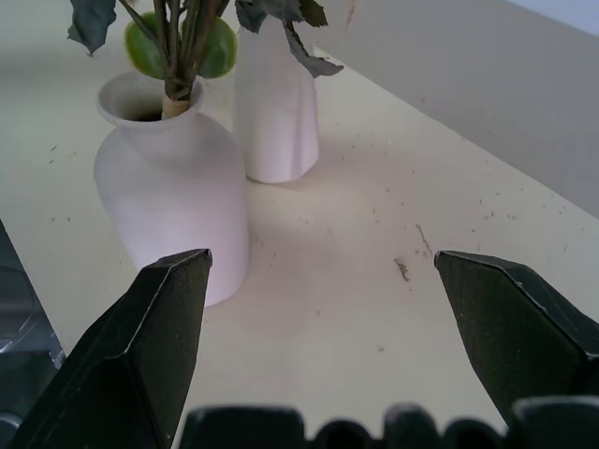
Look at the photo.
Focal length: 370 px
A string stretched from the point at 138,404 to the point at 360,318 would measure 0.208 meters.
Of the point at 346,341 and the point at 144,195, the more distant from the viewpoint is the point at 346,341.
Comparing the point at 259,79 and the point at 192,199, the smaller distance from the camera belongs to the point at 192,199.
